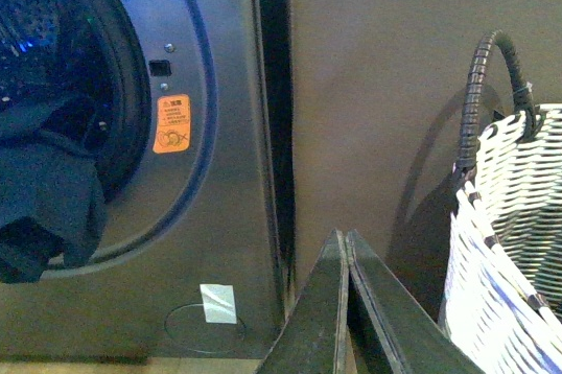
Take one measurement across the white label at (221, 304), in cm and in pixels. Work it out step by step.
True size ~ 4.0 cm
Edges: (203, 304), (234, 304)
Apparent size = 234 - 203 = 31 px
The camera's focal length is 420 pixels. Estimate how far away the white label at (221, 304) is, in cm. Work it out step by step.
Depth = focal length * true size / apparent size = 420 * 4.0 / 31 = 54.2 cm
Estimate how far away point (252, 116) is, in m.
0.386
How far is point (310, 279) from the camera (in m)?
0.079
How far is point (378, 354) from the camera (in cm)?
7.1
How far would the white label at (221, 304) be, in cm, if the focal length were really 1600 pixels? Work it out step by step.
Depth = focal length * true size / apparent size = 1600 * 4.0 / 31 = 206.5 cm
